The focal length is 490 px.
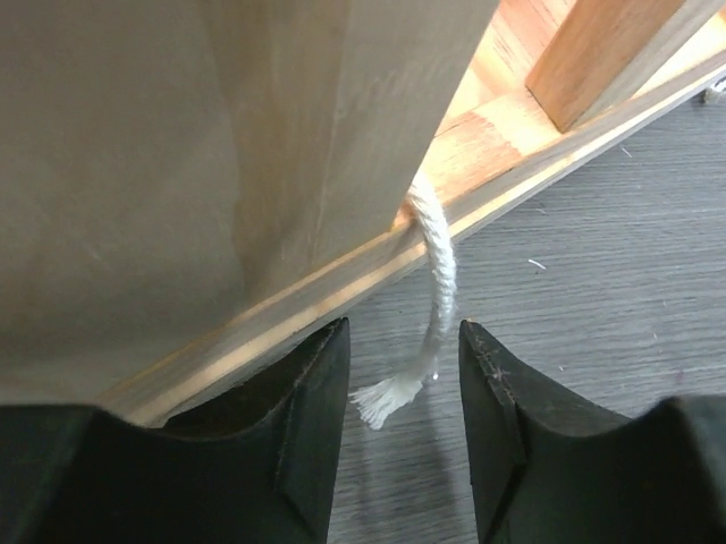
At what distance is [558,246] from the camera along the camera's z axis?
0.24 meters

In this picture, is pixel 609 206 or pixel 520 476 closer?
pixel 520 476

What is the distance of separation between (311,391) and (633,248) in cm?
21.7

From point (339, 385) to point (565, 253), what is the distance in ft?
0.52

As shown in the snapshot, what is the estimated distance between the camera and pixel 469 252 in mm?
231

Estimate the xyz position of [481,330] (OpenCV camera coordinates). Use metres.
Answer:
(0.033, 0.016, 0.132)

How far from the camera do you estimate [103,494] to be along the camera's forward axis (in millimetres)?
38

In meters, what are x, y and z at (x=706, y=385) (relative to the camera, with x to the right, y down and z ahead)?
(0.170, 0.057, 0.226)

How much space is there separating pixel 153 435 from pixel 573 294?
22.4 centimetres

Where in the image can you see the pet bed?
(270,170)

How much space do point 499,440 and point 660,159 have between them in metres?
0.26

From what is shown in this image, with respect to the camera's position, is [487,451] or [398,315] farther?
[398,315]

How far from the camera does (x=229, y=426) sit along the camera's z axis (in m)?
0.07

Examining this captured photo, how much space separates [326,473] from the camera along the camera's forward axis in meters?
0.11

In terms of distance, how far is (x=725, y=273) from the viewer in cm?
24.7

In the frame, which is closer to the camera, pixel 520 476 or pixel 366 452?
pixel 520 476

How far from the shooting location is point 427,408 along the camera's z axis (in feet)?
0.68

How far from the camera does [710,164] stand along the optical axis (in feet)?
0.88
